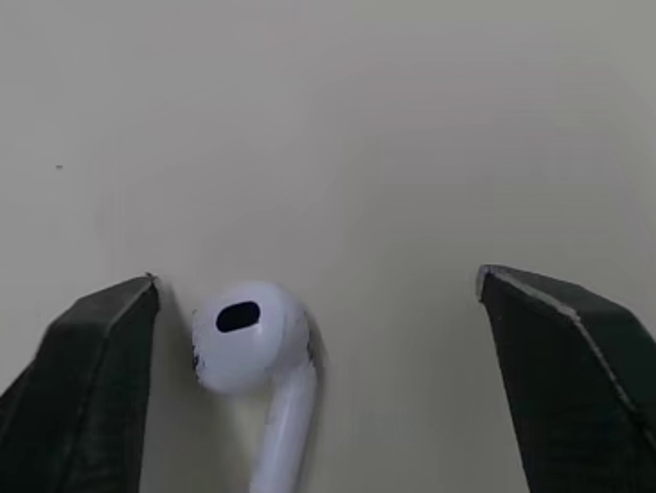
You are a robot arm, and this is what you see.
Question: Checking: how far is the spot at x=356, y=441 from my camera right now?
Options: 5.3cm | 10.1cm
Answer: 10.1cm

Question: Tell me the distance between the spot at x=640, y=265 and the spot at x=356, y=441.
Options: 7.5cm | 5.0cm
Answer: 5.0cm

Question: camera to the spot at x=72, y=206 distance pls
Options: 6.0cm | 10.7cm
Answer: 10.7cm

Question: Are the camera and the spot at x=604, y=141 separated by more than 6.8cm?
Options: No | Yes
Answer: Yes

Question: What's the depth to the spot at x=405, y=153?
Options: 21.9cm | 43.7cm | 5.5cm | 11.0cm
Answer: 11.0cm

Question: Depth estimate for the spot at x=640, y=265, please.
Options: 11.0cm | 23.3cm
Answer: 11.0cm

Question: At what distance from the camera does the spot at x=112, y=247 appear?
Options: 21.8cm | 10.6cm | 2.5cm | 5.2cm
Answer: 10.6cm

